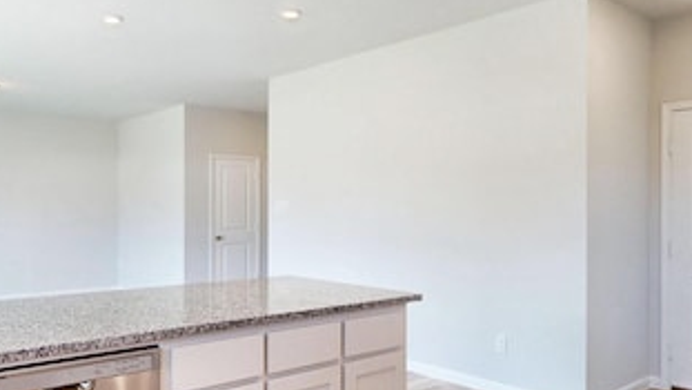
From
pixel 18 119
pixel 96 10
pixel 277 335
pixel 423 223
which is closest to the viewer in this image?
pixel 277 335

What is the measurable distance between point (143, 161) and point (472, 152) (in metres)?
5.34

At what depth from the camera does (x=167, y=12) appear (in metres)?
3.93

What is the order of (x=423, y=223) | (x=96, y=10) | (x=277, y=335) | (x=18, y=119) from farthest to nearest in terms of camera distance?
(x=18, y=119)
(x=423, y=223)
(x=96, y=10)
(x=277, y=335)

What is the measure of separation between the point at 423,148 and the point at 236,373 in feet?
9.51

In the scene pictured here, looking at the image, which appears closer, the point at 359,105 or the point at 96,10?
the point at 96,10

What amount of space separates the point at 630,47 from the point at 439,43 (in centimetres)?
125

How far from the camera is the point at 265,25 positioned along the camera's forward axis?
4299mm

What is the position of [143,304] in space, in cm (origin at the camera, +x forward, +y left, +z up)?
(224, 77, -41)

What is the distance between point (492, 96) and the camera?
419 centimetres

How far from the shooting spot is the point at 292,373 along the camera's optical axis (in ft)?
7.19

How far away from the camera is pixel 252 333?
2.07m

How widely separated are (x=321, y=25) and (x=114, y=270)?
228 inches

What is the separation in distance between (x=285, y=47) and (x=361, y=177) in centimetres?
122

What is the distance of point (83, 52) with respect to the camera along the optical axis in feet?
16.0

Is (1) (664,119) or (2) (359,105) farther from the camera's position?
(2) (359,105)

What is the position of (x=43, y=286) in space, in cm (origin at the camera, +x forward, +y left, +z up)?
(797, 413, -125)

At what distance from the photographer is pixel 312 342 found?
7.40ft

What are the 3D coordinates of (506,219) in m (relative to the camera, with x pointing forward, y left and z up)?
(4.11, -1.05, -0.17)

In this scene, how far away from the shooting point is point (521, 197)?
402 cm

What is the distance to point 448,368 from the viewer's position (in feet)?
14.5

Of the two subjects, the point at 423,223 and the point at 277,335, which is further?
the point at 423,223

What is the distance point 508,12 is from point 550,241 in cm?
152
